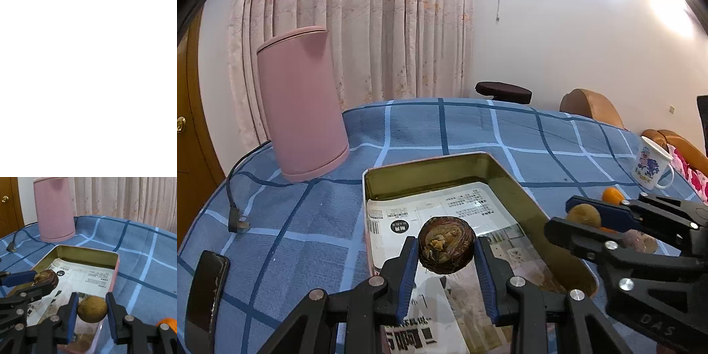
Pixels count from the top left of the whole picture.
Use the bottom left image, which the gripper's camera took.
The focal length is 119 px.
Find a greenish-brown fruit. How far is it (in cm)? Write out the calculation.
Position in the image: (92, 309)
Opposite edges: (77, 306), (106, 312)
Size in pixels = sqrt((106 - 77)**2 + (312 - 306)**2) = 30 px
Real size ~ 2.6 cm
Distance from the camera = focal length * real size / size in pixels = 119 * 2.6 / 30 = 10.3 cm
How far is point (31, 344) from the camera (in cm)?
6.1
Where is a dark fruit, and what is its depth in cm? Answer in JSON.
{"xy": [47, 279], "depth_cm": 15.7}
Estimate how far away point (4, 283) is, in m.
0.129
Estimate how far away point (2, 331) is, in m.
0.061
